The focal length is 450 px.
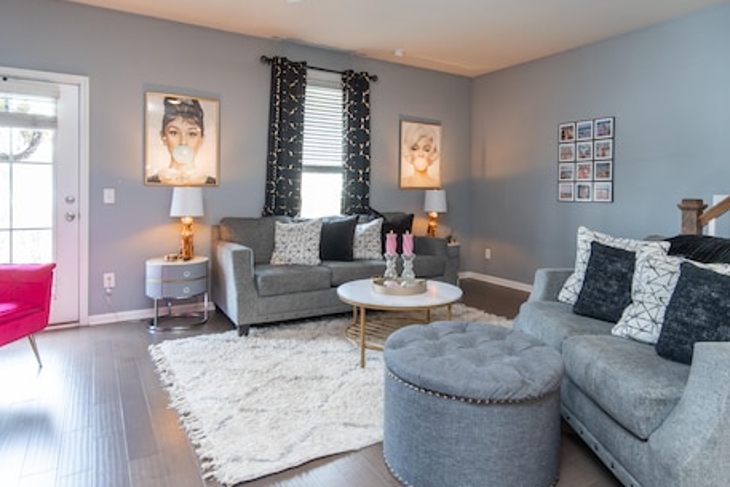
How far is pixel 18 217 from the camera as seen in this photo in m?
3.50

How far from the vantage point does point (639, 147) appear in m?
4.07

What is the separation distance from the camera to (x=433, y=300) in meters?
2.90

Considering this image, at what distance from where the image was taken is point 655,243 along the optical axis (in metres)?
2.39

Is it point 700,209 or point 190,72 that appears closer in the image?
point 700,209

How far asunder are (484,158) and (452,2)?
2.53 meters

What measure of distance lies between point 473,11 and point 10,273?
378 centimetres

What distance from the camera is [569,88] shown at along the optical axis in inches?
180

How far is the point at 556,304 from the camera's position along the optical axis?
2603 mm

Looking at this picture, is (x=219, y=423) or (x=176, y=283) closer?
(x=219, y=423)

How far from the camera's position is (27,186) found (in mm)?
3506

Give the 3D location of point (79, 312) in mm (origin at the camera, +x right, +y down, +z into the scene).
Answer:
(-2340, 549, 3773)

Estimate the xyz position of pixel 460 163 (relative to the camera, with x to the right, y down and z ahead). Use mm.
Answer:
(1248, -1051, 5770)

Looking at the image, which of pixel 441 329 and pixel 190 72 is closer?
pixel 441 329

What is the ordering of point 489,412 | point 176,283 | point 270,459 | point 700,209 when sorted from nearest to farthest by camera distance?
point 489,412 → point 270,459 → point 700,209 → point 176,283

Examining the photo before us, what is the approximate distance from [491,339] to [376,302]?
37.7 inches

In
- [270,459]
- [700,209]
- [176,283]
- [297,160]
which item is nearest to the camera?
[270,459]

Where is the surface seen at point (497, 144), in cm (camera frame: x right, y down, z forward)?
(164, -123, 546)

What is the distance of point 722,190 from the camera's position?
352 centimetres

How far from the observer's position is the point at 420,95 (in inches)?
211

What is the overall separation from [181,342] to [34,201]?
1657mm

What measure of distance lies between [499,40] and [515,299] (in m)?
2.63

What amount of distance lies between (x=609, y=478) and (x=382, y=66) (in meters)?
4.41
